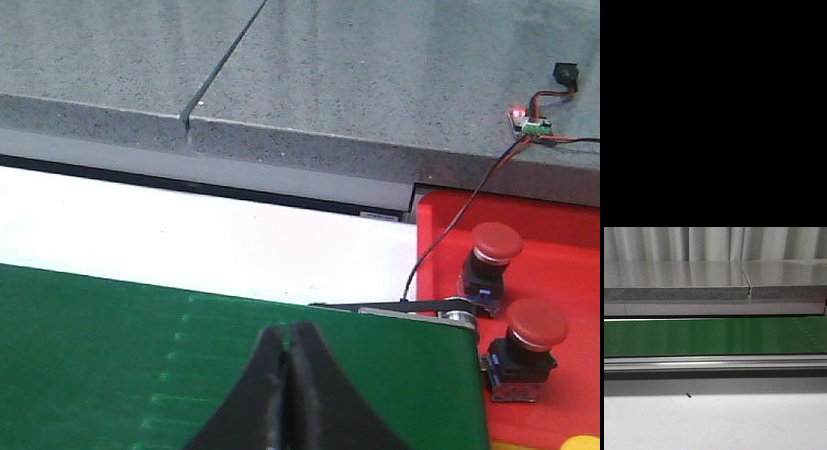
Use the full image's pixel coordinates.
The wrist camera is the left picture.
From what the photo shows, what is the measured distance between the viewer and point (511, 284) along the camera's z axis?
1.591 ft

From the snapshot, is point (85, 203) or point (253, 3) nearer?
point (85, 203)

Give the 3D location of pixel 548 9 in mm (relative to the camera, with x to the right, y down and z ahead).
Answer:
(349, -304, 775)

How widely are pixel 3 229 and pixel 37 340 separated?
226 millimetres

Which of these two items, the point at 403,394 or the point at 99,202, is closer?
the point at 403,394

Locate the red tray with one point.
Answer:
(598, 277)

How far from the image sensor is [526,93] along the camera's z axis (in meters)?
0.567

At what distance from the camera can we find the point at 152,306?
14.19 inches

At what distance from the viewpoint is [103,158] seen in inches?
22.45

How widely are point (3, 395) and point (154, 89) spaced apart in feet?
1.064

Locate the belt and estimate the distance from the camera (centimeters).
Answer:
(160, 377), 32.2 centimeters

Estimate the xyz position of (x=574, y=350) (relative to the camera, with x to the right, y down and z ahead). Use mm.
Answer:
(214, 98, 434)

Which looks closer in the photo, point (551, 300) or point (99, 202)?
point (551, 300)

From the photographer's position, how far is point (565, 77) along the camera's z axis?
57.7cm

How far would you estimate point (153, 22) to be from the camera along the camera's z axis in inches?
26.36

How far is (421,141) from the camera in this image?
48.5cm

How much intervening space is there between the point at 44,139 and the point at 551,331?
19.83 inches

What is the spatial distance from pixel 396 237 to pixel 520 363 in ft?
0.607

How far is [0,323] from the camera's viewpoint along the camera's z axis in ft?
1.133
